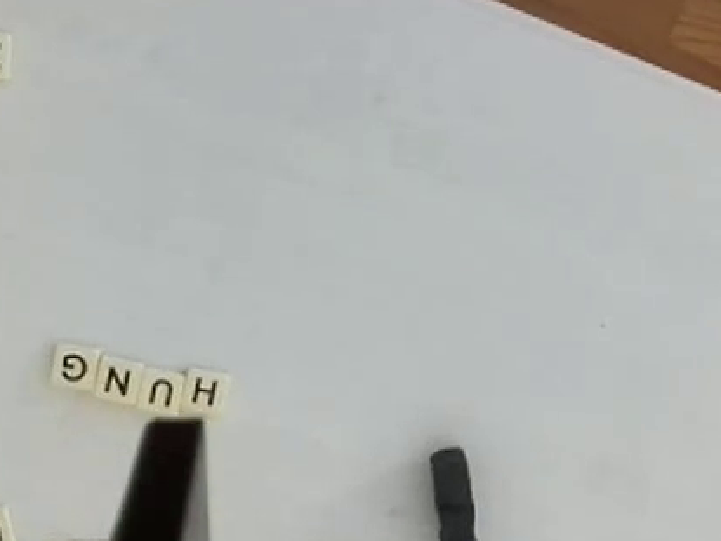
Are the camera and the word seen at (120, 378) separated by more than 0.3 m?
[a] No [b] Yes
b
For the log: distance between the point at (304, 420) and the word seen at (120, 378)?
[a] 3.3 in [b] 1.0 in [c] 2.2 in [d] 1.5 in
a
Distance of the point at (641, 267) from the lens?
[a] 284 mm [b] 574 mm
b
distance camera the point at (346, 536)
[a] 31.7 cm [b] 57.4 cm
b
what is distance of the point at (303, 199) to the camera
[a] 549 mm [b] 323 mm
a
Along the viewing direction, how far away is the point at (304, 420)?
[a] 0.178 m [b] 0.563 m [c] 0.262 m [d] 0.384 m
b
